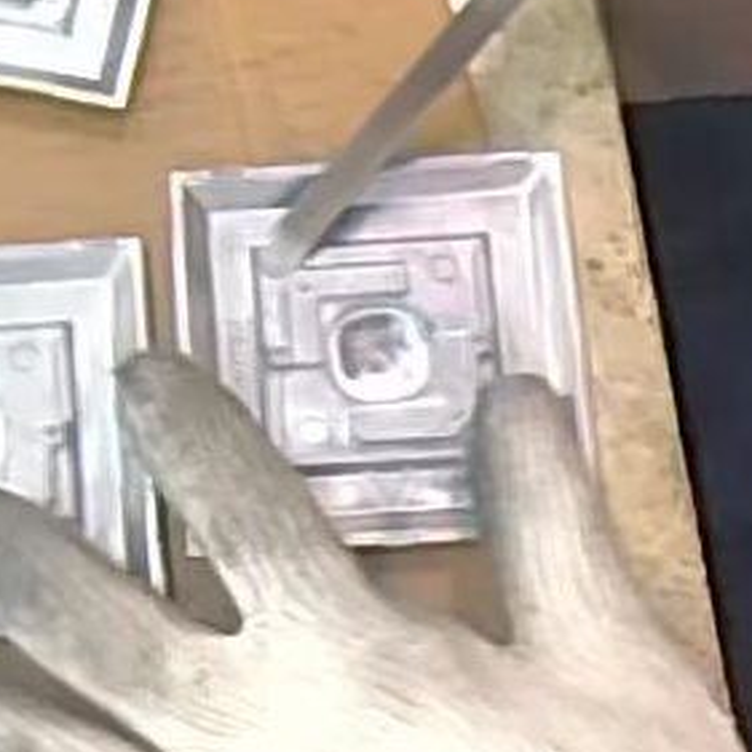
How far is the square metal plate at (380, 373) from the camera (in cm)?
38.8
